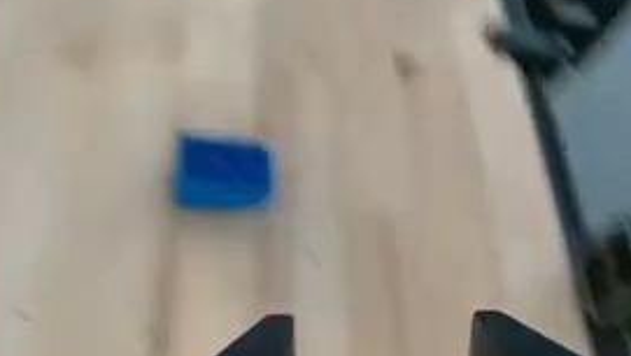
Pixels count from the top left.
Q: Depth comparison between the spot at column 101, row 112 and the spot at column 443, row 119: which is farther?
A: the spot at column 443, row 119
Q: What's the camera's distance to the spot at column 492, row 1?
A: 56.9 cm
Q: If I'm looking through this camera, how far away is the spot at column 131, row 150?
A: 39.4 cm
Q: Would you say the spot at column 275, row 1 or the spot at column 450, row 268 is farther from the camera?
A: the spot at column 275, row 1
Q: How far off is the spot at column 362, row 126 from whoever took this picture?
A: 45.1 cm
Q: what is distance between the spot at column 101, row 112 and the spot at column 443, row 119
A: 20.7 cm
